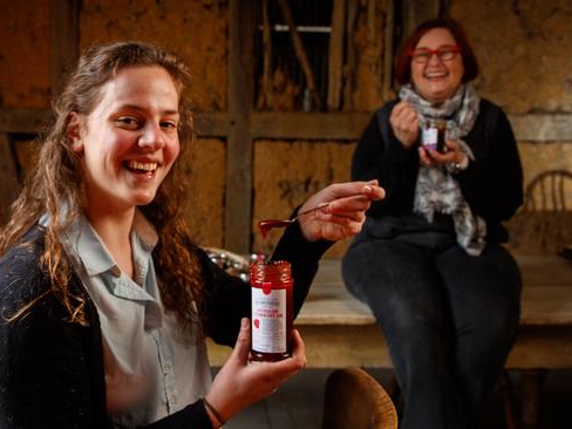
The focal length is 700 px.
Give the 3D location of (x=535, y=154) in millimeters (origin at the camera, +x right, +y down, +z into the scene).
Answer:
(1716, -416, 4881)

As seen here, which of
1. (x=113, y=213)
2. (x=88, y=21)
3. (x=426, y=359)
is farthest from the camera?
(x=88, y=21)

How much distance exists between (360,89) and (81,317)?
383 cm

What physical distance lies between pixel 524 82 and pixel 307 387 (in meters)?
2.63

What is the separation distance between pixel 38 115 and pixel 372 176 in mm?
2807

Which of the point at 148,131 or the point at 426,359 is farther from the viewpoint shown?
the point at 426,359

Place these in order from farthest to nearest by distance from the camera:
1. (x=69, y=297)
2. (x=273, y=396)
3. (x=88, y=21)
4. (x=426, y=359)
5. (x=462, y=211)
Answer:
(x=88, y=21)
(x=273, y=396)
(x=462, y=211)
(x=426, y=359)
(x=69, y=297)

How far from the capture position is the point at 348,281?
8.78 ft

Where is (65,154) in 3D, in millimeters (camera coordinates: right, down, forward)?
(-452, -123, 1404)

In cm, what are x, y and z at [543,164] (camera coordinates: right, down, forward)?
(178, -34, 490)

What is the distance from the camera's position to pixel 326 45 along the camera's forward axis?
16.0 ft

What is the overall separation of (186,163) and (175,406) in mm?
610

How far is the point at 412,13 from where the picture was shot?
4702 mm

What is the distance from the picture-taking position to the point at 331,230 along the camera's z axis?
154 centimetres

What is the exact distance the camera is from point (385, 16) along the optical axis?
188 inches

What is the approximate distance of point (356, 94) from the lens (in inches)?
189

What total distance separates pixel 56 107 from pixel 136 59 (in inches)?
8.3

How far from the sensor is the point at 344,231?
5.00ft

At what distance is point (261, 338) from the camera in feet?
4.11

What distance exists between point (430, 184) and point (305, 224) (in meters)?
1.28

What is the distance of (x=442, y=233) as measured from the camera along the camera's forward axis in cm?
271

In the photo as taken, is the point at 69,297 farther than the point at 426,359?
No

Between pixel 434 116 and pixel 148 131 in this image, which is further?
pixel 434 116
